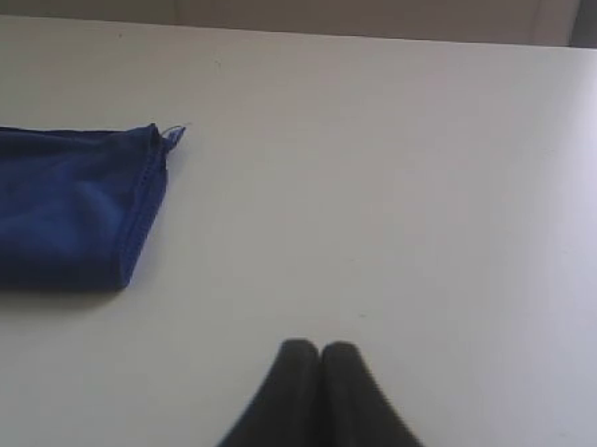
Based on this photo, what's the distance between the surface at (407, 10) and the surface at (119, 293)?
59.2 cm
Quick check: how far is the surface at (162, 42) from the surface at (123, 288)?
Close to 38.1 cm.
How far apart, point to point, are the surface at (355, 328) and the surface at (443, 200)?
Somewhere around 14.1 cm.
Of the surface at (162, 42) and the surface at (119, 293), which sits deeper in the scene?
The farther one is the surface at (162, 42).
Where along the depth axis is the surface at (355, 328), counting from the camera?
Around 34.7 cm.
Where along the depth axis is the surface at (84, 150), counting from the camera?
Depth: 46.8 cm.
the camera and the surface at (123, 288) more than 90 cm apart?
no
